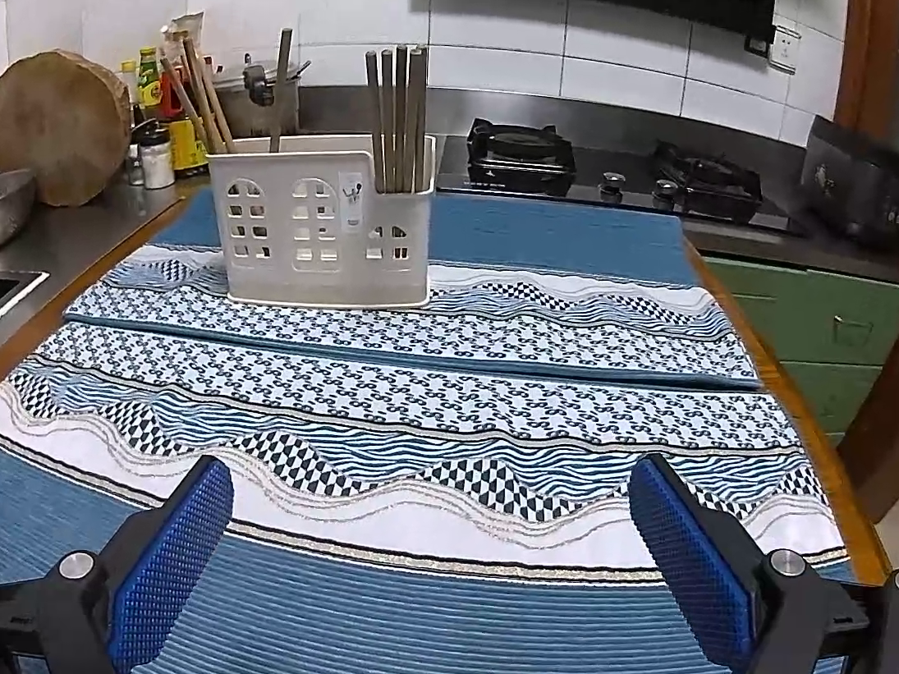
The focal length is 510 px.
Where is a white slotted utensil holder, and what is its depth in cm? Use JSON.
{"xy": [307, 233], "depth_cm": 41.8}
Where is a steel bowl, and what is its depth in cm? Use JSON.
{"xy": [6, 207], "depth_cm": 60.5}
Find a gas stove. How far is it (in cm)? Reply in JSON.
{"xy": [499, 159], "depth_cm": 94.1}
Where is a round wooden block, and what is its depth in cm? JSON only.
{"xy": [57, 115], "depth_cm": 67.3}
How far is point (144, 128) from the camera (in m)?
0.792
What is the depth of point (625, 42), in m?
1.037
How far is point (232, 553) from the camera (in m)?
0.244
